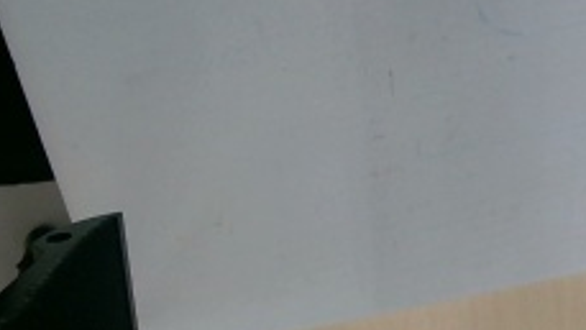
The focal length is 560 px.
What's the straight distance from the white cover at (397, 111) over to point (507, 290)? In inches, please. 7.8 in
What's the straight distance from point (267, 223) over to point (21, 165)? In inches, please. 10.3 in
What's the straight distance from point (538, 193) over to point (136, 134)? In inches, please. 11.8 in
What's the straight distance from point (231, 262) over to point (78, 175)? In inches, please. 4.9 in
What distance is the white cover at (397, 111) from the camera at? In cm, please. 39.0 cm
